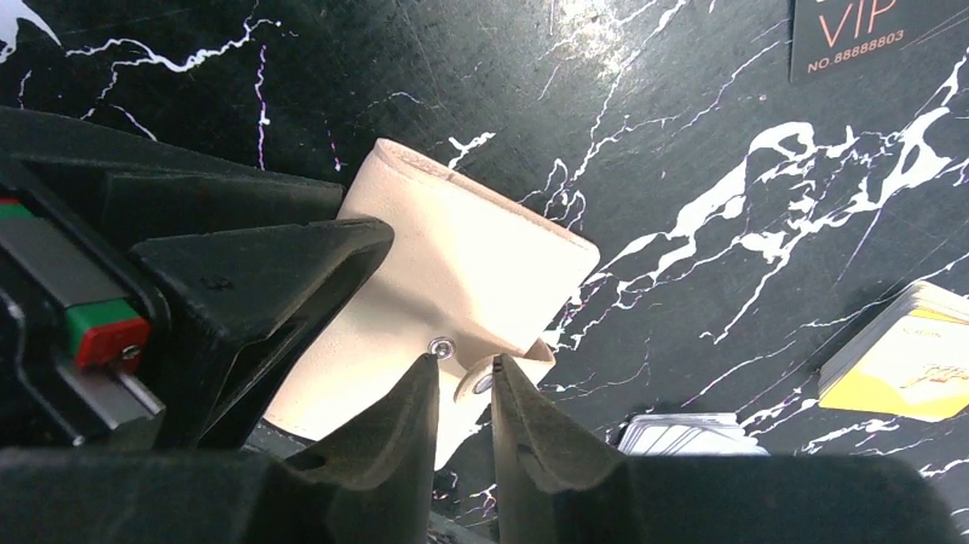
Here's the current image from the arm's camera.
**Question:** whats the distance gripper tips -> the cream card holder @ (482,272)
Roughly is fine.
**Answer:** 0.03 m

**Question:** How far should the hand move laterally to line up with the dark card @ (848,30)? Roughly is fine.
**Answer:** Right by 0.11 m

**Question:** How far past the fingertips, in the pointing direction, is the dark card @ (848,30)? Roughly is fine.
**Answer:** 0.06 m

